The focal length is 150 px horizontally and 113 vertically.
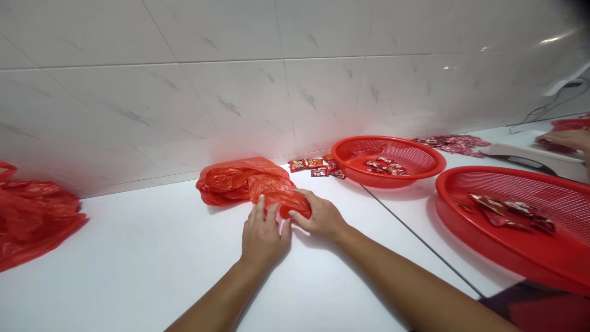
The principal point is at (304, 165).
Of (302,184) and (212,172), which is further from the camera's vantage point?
(302,184)

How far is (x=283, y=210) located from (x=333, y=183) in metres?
0.214

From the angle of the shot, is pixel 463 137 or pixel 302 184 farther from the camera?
pixel 463 137

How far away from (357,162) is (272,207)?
0.432 m

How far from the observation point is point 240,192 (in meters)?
0.476

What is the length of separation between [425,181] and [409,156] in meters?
0.182

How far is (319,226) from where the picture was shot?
28.7 cm

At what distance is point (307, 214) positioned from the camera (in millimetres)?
342

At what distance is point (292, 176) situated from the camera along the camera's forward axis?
1.938 ft

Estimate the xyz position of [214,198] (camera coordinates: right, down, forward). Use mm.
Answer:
(-259, 125, 419)

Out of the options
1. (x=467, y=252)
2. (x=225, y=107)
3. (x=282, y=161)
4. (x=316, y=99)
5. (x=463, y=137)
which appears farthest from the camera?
(x=463, y=137)

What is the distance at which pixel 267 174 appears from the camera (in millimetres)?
465

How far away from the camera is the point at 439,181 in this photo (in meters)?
0.358

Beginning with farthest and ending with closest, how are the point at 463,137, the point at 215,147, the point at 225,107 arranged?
the point at 463,137 > the point at 215,147 > the point at 225,107

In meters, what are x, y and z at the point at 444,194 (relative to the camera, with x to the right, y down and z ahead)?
(0.314, 0.086, 0.326)

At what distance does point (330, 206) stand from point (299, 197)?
79 millimetres

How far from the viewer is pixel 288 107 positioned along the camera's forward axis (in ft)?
1.592

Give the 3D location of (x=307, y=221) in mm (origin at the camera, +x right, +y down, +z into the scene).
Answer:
(7, 152, 296)

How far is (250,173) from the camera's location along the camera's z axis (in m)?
0.536

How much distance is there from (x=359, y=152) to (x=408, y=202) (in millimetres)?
358

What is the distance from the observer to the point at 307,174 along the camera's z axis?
58.1 cm

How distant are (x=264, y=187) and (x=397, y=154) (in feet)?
2.053

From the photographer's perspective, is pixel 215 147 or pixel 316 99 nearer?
pixel 316 99
